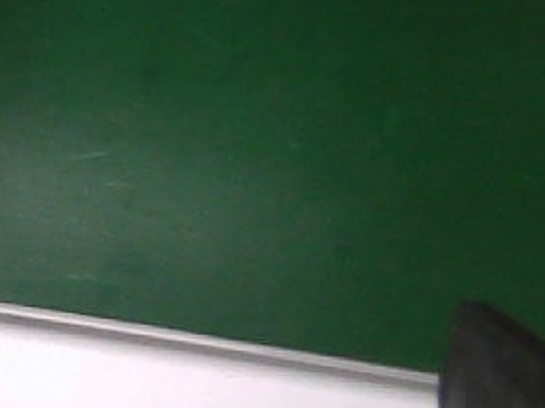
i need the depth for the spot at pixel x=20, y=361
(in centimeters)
Around 32.1 centimeters
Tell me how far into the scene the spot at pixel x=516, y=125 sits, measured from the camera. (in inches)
Around 10.3 inches
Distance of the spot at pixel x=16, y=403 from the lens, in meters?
Around 0.317 meters
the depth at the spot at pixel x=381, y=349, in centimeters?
Around 25.0 centimeters
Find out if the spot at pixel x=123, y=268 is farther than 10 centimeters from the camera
Yes
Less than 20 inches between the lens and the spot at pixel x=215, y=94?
Yes
